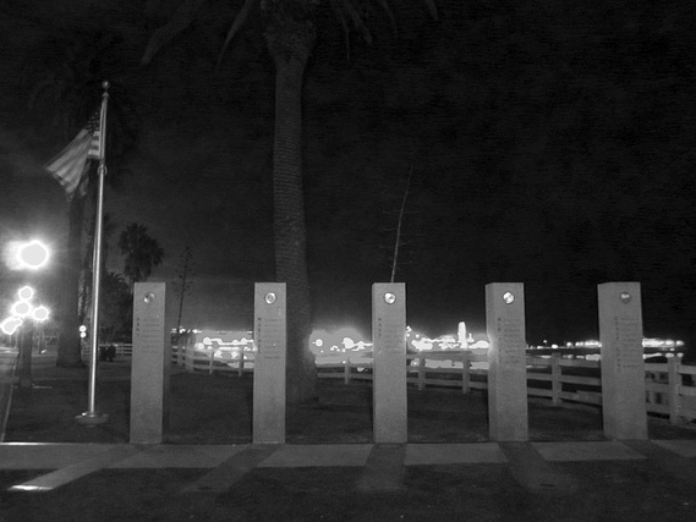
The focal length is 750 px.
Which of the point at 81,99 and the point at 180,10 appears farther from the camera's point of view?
the point at 81,99

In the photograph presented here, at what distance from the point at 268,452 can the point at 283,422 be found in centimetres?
92

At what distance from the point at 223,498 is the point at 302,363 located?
10369 mm

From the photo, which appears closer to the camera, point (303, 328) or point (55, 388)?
point (303, 328)

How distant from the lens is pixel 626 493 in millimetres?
7891

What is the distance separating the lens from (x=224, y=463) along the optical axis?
986cm

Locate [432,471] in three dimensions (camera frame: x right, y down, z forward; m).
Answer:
(1.04, 2.59, 9.21)

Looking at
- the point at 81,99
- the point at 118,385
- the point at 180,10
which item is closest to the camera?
the point at 180,10

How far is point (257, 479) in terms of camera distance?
350 inches

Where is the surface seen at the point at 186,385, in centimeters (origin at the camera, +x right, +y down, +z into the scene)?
(-573, 443, 2656)

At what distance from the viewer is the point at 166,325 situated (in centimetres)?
1198

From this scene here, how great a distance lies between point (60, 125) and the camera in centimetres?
3575

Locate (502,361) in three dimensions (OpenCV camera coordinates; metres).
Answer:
(2.37, 1.54, 11.49)

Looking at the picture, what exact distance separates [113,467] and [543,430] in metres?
7.05

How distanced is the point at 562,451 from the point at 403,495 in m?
3.35

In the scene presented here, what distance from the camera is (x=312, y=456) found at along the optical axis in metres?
10.4

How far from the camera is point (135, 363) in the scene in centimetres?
1191

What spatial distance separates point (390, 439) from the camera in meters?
11.4

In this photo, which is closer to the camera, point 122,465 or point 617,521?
point 617,521

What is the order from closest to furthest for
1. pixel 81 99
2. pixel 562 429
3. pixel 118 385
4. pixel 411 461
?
1. pixel 411 461
2. pixel 562 429
3. pixel 118 385
4. pixel 81 99

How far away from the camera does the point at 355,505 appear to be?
7.63m

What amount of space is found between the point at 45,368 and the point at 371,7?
95.9 feet

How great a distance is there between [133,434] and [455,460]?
16.8ft
